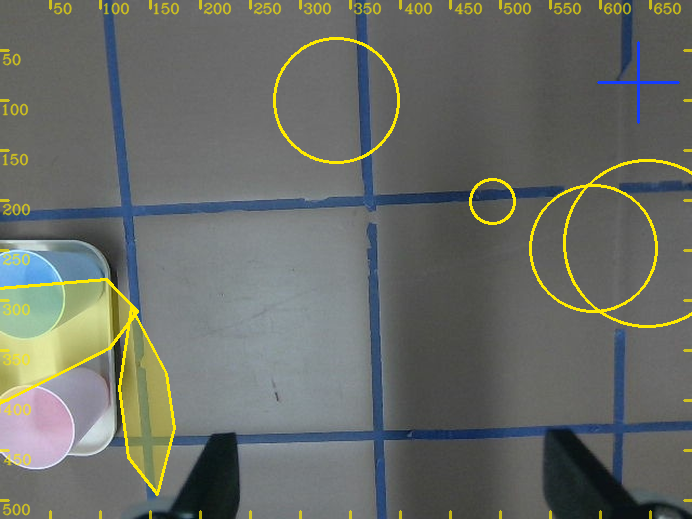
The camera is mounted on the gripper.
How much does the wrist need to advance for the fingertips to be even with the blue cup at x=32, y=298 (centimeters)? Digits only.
31.2
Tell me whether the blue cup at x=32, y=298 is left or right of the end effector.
left
